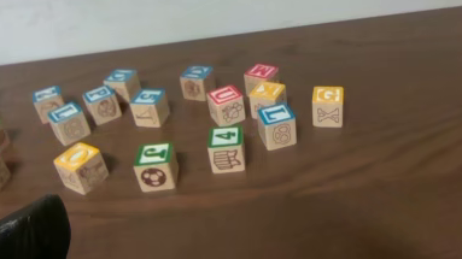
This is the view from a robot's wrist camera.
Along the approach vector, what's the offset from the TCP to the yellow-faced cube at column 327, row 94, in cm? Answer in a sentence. Moving straight along its axis, the tool tip reaches the level of the yellow-faced cube at column 327, row 94 after 28.5cm.
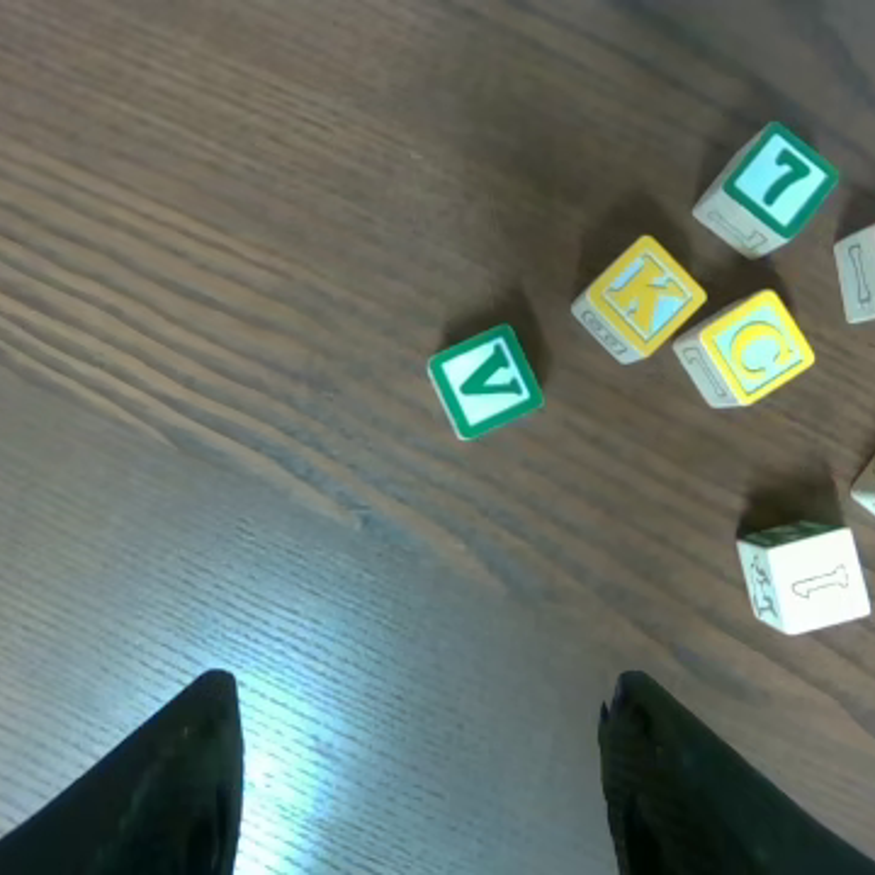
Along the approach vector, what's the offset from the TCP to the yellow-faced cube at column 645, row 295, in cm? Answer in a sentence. Moving straight along its axis, the tool tip reaches the level of the yellow-faced cube at column 645, row 295 after 18.5cm.
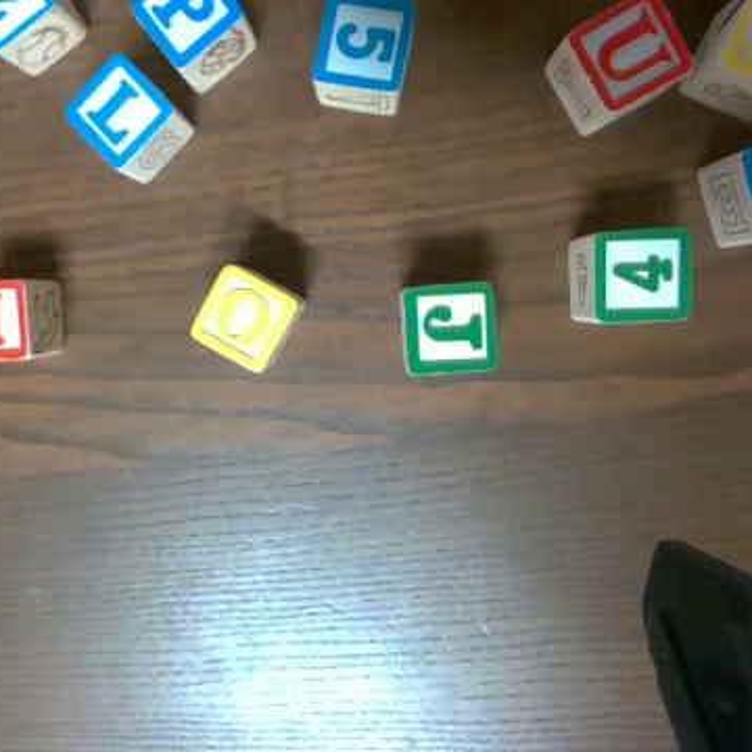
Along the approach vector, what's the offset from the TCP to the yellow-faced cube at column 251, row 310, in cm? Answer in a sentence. Moving straight along its axis, the tool tip reaches the level of the yellow-faced cube at column 251, row 310 after 15.4cm.
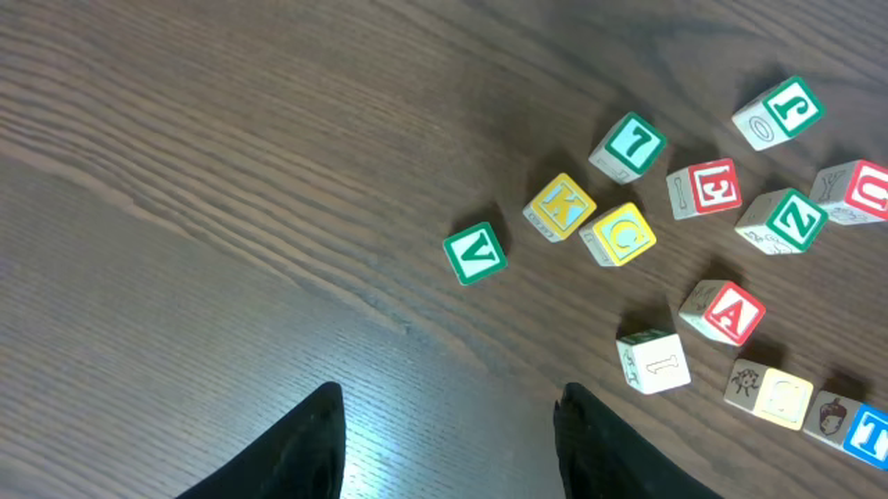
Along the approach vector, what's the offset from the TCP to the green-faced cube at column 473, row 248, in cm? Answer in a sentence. Moving straight along its axis, the tool tip reaches the level of the green-faced cube at column 473, row 248 after 17.1cm.
